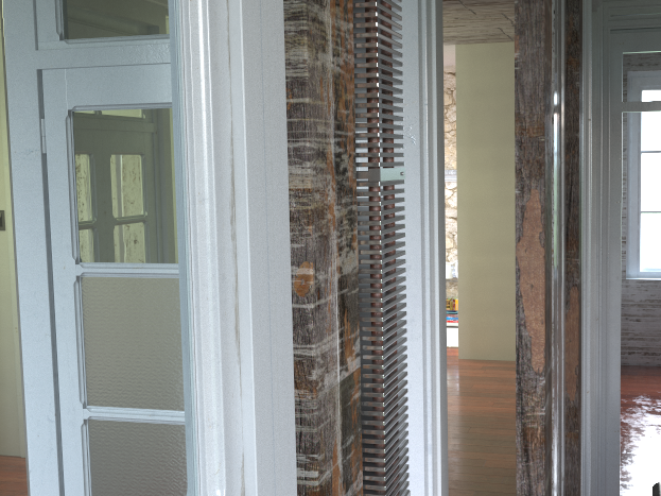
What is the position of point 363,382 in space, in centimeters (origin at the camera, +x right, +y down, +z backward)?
(4, 15, -104)

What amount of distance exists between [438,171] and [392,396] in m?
1.48

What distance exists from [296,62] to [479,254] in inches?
320

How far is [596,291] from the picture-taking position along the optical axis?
4747mm

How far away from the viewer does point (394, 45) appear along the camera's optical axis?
1071 millimetres

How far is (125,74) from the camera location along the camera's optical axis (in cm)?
64

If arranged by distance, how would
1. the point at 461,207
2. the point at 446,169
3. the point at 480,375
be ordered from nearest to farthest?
the point at 480,375, the point at 461,207, the point at 446,169

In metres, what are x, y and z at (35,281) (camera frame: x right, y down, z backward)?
(-0.17, 0.02, -0.55)

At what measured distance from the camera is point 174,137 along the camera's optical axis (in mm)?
705

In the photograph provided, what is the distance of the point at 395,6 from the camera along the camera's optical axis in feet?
3.51

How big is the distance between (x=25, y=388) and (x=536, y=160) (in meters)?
1.70

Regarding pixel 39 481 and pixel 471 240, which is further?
pixel 471 240

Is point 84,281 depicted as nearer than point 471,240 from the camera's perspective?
Yes

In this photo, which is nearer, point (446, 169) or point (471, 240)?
point (471, 240)

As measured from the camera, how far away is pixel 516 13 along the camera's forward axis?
81.9 inches

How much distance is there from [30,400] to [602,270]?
4587 mm

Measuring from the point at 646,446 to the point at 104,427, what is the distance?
6020 mm

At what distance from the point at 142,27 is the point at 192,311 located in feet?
0.71

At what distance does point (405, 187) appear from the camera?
247 centimetres

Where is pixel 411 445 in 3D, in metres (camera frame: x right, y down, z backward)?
(0.22, 0.53, -2.53)

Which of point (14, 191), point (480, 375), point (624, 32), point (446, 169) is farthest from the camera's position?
point (446, 169)

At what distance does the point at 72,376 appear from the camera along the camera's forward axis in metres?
0.58

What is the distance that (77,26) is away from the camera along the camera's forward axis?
59cm
